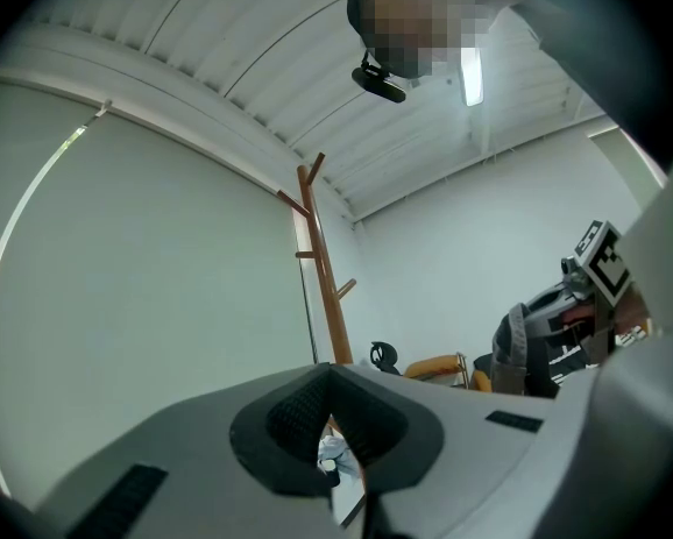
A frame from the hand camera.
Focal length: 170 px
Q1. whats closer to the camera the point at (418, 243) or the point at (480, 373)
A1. the point at (480, 373)

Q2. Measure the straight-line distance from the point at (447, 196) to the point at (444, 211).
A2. about 25 centimetres

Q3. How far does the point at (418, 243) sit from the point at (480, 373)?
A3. about 172 centimetres

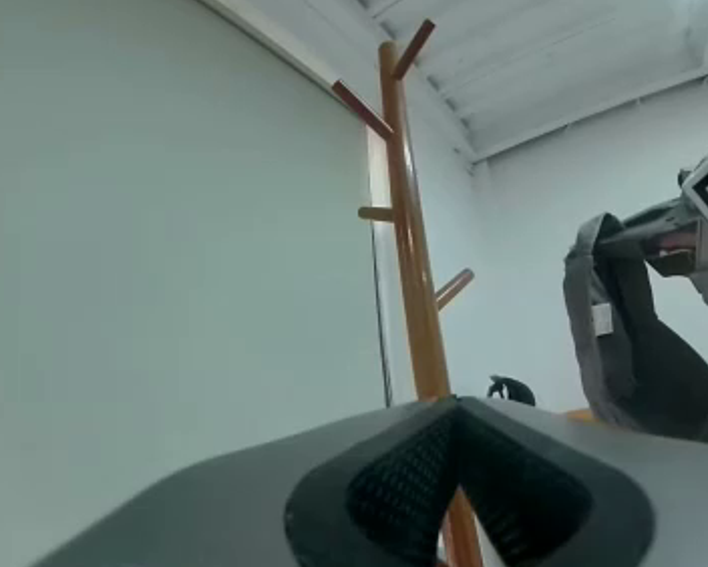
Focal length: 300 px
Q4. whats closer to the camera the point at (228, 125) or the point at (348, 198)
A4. the point at (228, 125)

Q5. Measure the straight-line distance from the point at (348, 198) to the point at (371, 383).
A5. about 86 centimetres

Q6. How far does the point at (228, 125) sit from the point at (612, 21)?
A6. about 237 centimetres

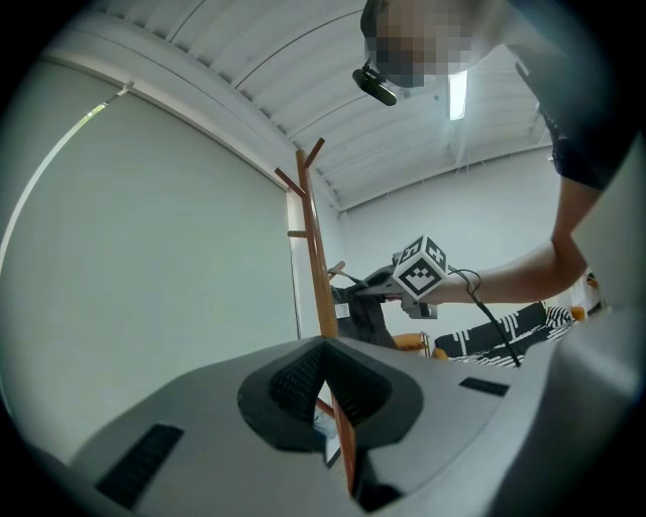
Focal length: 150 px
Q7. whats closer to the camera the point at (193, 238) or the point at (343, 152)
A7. the point at (193, 238)

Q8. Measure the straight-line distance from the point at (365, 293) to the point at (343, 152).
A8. about 211 centimetres

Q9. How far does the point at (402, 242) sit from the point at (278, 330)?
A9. about 203 centimetres

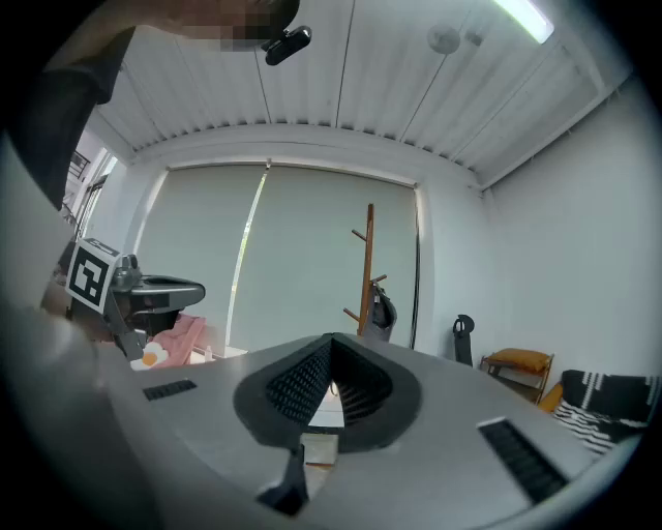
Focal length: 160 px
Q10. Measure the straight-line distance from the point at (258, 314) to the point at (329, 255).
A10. about 91 centimetres

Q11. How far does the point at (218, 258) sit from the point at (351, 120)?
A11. about 214 centimetres

